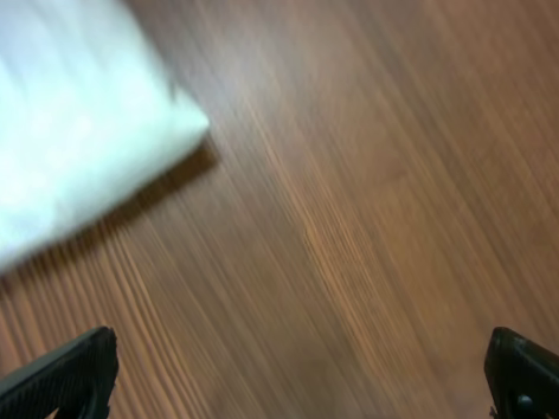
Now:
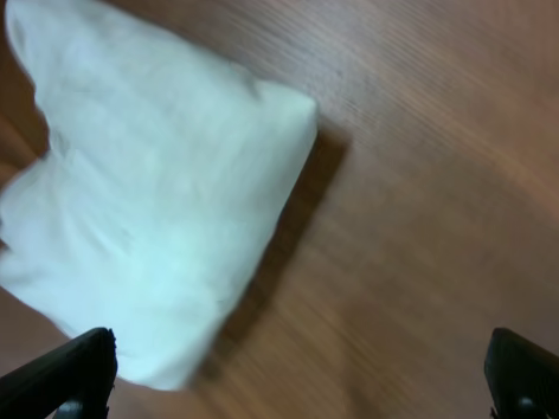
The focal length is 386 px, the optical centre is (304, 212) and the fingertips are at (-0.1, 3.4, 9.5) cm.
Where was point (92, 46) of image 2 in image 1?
out of view
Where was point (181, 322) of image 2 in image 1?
[8, 226]
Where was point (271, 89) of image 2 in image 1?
[184, 97]
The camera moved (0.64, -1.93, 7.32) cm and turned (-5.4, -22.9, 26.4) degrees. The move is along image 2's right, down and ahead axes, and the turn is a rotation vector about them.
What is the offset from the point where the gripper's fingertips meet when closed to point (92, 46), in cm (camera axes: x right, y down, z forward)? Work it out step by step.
Match in image 1: out of view, so can't triangulate
Depth ≈ 17.1 cm
Right of the camera ≈ -9.5 cm
Down from the camera ≈ -7.5 cm
Offset = (right, down, depth) - fingertips = (-9.5, -7.5, 17.1) - (-0.1, 3.4, 9.5) = (-9.4, -10.9, 7.6) cm
Between the fingers? no
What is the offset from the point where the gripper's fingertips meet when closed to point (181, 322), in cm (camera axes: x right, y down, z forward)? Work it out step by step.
Match in image 1: (8, 226)
Lens distortion: small
With the camera's turn undone = (8, 226) rotated by (5.4, 22.9, -26.4) degrees = (222, 266)
Disparity in y = 266 - 322 = -56 px
Pixels from centre = 266 - 212 = 54 px
Depth = (focal length × move down - pixels from centre × move ahead) / disparity = (386 × (-1.93) - 54 × 7.32) / (-56) = (-744.98 - 395.28) / (-56) = -1140.26 / (-56) = 20.4 cm
Right of the camera = (x - centre x) × depth / focal length = (181 - 304) × 20.4 / 386 = -6.5 cm
Down from the camera = (y - centre y) × depth / focal length = (322 - 212) × 20.4 / 386 = 5.8 cm
Offset = (right, down, depth) - fingertips = (-6.5, 5.8, 20.4) - (-0.1, 3.4, 9.5) = (-6.4, 2.4, 10.9) cm
Between the fingers? no
